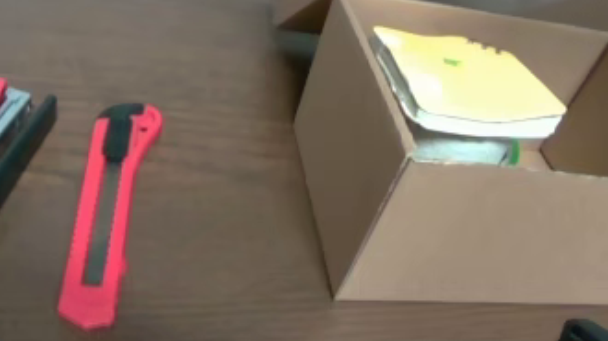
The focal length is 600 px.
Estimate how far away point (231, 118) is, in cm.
37.9
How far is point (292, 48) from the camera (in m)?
0.46
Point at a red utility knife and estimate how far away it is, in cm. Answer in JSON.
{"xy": [128, 124], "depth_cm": 34.0}
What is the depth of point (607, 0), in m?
0.39
